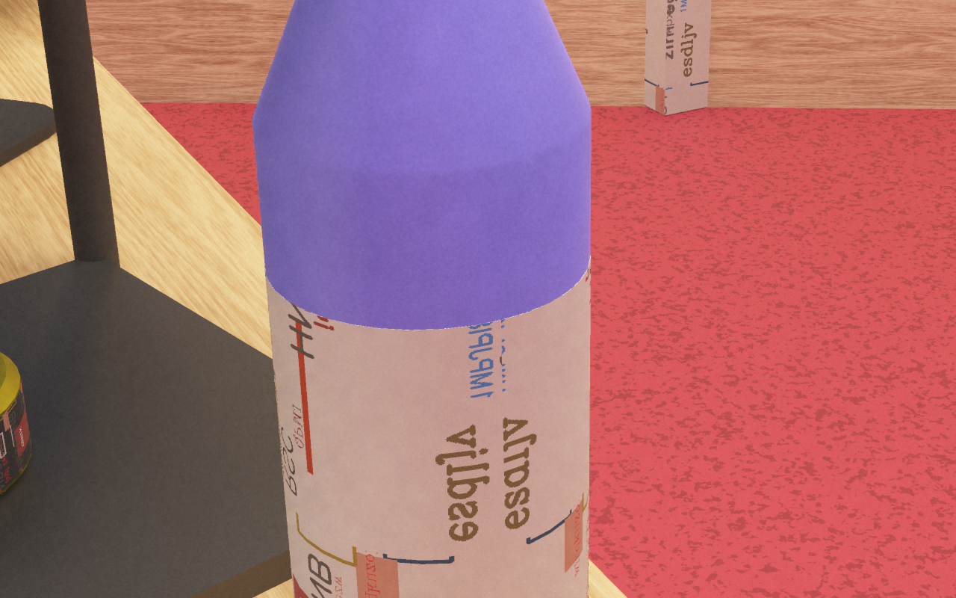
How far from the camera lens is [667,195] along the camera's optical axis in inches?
99.69

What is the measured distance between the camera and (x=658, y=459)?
1.85 m

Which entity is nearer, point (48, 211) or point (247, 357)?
point (247, 357)

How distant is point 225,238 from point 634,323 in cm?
141.8

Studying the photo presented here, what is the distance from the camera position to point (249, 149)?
2751 mm

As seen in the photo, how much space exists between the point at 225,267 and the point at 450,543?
38.6 cm

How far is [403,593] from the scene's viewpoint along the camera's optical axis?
0.39 metres

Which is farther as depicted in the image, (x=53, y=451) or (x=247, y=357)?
(x=247, y=357)

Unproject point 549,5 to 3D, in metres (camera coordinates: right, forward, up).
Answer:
(0.121, 2.827, 0.498)

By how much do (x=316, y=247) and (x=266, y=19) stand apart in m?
2.59

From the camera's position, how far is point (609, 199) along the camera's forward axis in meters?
2.52

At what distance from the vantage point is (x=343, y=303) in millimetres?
358

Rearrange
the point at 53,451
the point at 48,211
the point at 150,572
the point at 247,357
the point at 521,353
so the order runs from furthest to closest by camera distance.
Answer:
the point at 48,211 → the point at 247,357 → the point at 53,451 → the point at 150,572 → the point at 521,353

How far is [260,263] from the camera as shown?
29.41 inches

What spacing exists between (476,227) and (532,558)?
0.290ft

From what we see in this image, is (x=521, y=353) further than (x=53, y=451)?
No

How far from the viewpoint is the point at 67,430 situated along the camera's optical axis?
0.60 metres

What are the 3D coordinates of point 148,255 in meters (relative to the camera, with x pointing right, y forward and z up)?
(-0.150, 0.758, 0.020)

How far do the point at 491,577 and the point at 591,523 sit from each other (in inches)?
53.97

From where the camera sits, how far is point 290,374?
38.0 centimetres

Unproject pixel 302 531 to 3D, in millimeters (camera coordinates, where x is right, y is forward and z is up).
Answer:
(-42, 399, -56)

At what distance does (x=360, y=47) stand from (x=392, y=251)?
4.3 centimetres

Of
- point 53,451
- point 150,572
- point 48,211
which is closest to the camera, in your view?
point 150,572
